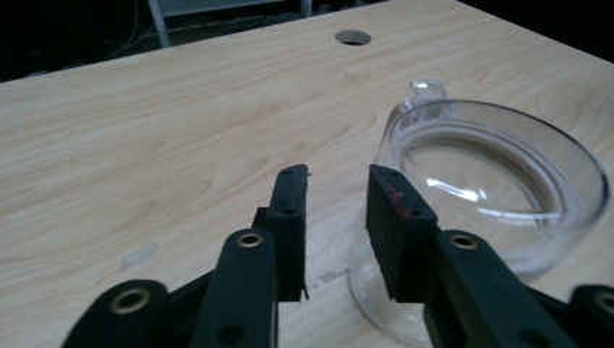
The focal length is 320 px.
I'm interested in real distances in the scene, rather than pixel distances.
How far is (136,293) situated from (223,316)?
0.065 feet

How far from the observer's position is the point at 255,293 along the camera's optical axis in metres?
0.056

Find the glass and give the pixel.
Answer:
(506,218)

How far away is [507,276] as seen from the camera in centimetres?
6.3

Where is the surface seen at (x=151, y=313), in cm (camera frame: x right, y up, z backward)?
(-2.7, -2.4, -5.4)

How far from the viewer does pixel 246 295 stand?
0.184ft

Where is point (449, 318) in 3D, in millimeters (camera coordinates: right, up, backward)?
(32, -32, -70)

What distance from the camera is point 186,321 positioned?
0.063m

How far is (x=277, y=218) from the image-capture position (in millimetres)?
79

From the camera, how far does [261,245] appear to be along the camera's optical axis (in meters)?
0.070

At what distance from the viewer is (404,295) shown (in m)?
0.084

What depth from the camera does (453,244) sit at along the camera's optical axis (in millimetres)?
73
